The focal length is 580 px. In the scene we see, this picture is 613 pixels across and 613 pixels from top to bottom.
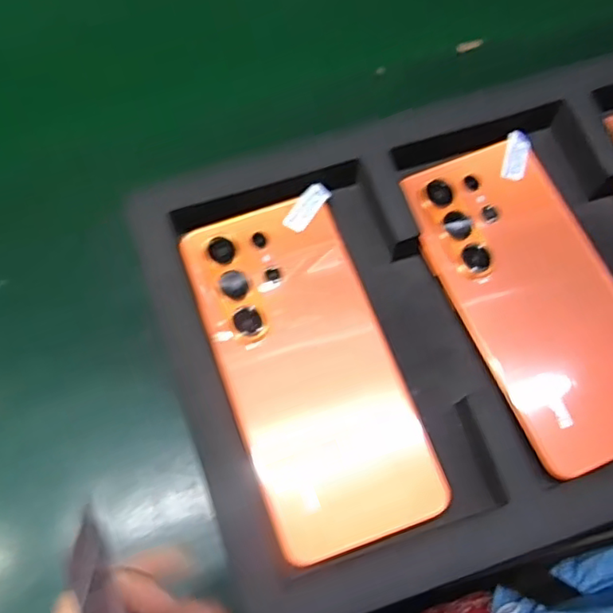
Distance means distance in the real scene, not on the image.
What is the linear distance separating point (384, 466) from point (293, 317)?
8.3cm

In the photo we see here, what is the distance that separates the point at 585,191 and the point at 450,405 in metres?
0.14

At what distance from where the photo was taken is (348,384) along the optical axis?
27.1 cm

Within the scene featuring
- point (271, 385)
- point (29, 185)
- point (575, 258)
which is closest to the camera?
point (271, 385)

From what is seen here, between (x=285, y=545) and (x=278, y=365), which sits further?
(x=278, y=365)

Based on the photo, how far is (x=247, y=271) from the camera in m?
0.29

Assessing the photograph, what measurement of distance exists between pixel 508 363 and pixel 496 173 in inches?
4.13

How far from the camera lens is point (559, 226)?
306mm

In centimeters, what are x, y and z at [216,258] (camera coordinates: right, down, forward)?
(-4.5, -2.3, 29.1)

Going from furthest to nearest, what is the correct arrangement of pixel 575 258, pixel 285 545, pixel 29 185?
pixel 29 185 > pixel 575 258 > pixel 285 545

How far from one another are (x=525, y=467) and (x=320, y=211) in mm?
160

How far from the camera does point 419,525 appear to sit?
24.6 cm

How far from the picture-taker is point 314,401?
0.27 metres

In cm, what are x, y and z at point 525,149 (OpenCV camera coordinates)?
(11.8, -8.2, 32.3)

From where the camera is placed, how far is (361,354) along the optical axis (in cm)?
27.5

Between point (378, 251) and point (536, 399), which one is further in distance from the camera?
point (378, 251)

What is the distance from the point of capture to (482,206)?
30.9 centimetres

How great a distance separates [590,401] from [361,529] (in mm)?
124

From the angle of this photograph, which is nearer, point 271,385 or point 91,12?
point 271,385

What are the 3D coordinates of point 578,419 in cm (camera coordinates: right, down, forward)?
(12.7, 5.4, 26.7)

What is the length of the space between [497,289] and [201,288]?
0.482ft

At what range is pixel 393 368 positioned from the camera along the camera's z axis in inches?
10.72

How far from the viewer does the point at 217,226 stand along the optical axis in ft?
0.98
